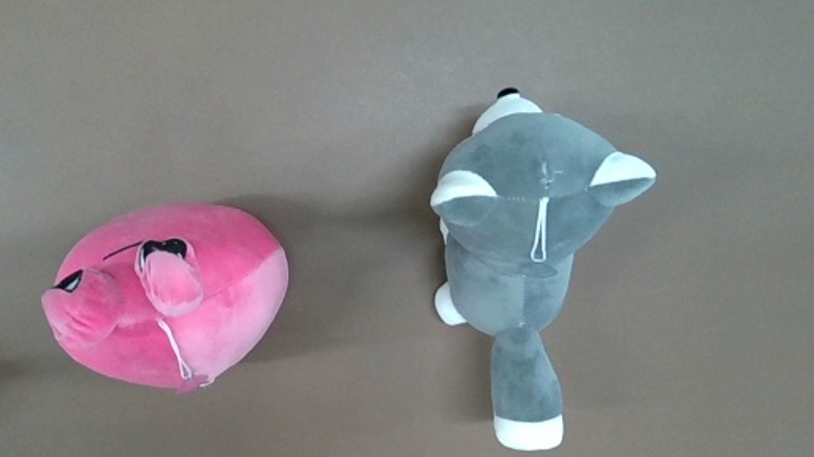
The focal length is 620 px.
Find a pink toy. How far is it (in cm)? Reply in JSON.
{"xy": [168, 291], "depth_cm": 37.1}
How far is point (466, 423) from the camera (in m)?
0.589
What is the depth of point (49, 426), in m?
0.606
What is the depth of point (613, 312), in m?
0.560
